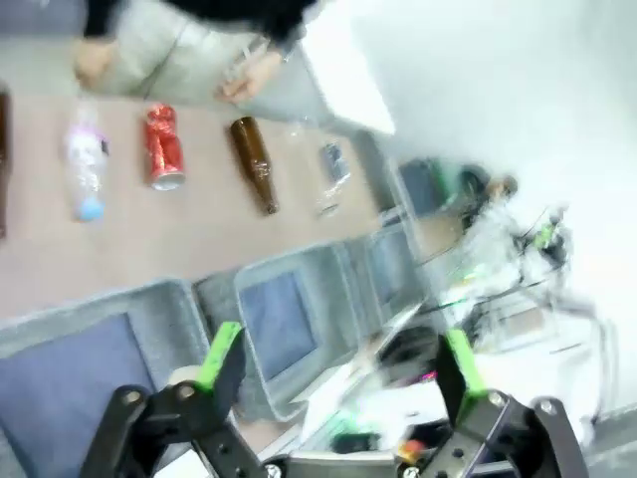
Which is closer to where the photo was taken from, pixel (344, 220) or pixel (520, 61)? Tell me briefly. Looks like pixel (344, 220).
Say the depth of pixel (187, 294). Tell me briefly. Somewhere near 37.9 centimeters.
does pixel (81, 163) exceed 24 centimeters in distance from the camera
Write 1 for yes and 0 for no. 1
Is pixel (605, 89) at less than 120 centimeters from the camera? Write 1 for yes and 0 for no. 0
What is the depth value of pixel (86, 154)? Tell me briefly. Roughly 37.7 centimeters from the viewpoint.
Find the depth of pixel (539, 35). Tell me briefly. 224.7 centimeters or so.
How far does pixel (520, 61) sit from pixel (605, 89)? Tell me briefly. It comes to 83.9 centimeters.
